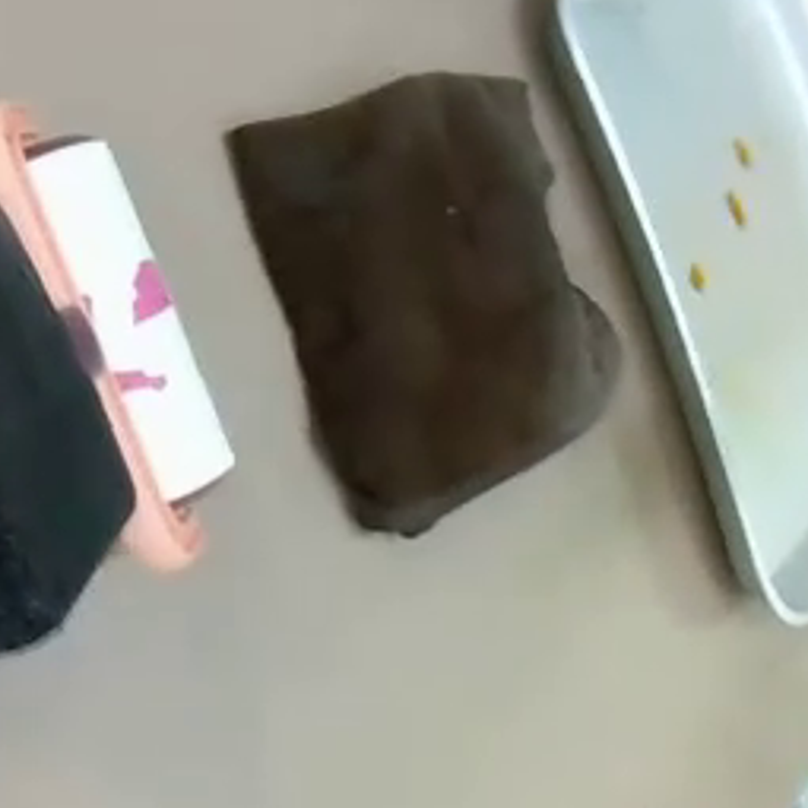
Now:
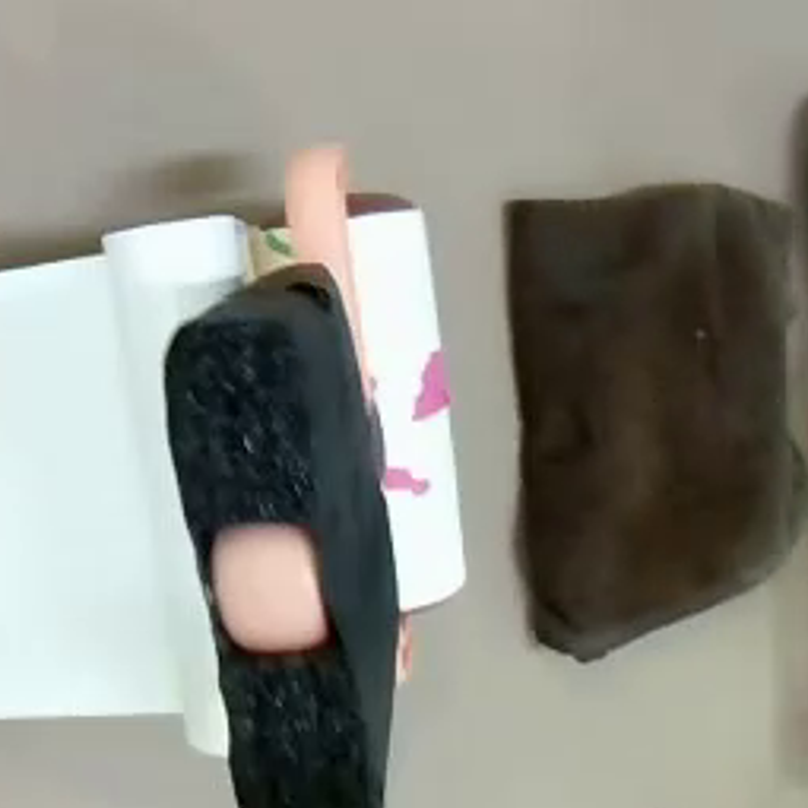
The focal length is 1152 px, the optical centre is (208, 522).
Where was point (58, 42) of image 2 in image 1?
out of view
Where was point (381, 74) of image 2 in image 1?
[75, 47]
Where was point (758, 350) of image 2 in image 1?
[517, 212]
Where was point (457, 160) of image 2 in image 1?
[174, 102]
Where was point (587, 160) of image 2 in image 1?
[300, 79]
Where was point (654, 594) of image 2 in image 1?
[466, 459]
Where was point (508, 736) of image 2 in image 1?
[356, 623]
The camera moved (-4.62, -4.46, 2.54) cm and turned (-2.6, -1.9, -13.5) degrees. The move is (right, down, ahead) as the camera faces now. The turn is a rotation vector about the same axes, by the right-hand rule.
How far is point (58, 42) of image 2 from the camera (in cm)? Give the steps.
Same point in image 1: out of view, so can't triangulate
Estimated depth ≈ 28.5 cm
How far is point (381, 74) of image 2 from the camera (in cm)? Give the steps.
Same point in image 1: (75, 47)
Lens distortion: too large to triangulate
Estimated depth ≈ 33.8 cm
